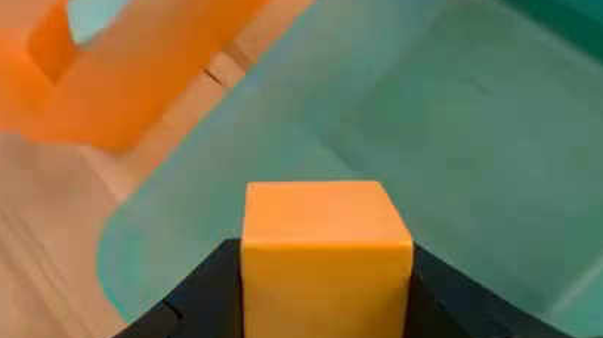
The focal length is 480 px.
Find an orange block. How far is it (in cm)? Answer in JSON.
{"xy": [327, 250], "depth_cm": 8.3}
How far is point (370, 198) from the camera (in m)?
0.103
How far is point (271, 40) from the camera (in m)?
0.236
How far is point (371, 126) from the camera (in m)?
0.209
